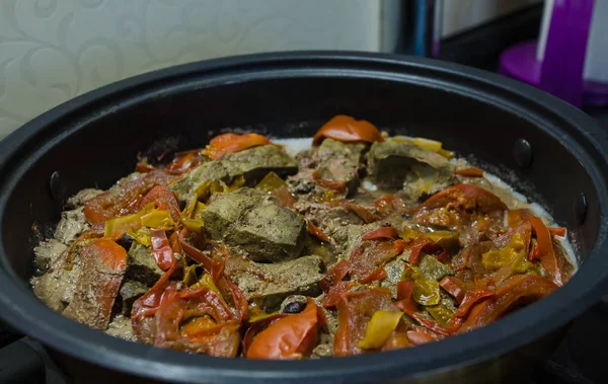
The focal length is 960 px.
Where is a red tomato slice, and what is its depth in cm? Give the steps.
Pixel: (508, 299)
Edge pixels: (459, 329), (547, 279)
Size in the image = sqrt((547 - 459)^2 + (329 - 279)^2) = 101 px
True size ≈ 4.4 cm
Depth = focal length * true size / size in the image = 960 * 4.4 / 101 = 41.8 cm
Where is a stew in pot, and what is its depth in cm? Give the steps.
Pixel: (299, 249)
Edge pixels: (40, 257), (562, 237)
Size in the image = sqrt((562 - 40)^2 + (257 - 237)^2) = 522 px
True size ≈ 24.9 cm
Depth = focal length * true size / size in the image = 960 * 24.9 / 522 = 45.8 cm
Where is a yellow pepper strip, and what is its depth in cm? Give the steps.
Pixel: (380, 329)
Edge pixels: (363, 349), (395, 312)
Size in the image = sqrt((395 - 363)^2 + (349 - 312)^2) = 49 px
True size ≈ 2.0 cm
Depth = focal length * true size / size in the image = 960 * 2.0 / 49 = 39.2 cm
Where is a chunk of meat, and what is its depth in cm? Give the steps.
Pixel: (276, 279)
Edge pixels: (225, 275), (322, 277)
Size in the image = sqrt((322 - 225)^2 + (277 - 275)^2) = 97 px
True size ≈ 4.5 cm
Depth = focal length * true size / size in the image = 960 * 4.5 / 97 = 44.5 cm
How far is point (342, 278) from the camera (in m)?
0.440
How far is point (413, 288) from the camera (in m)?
0.428
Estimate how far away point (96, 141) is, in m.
0.511
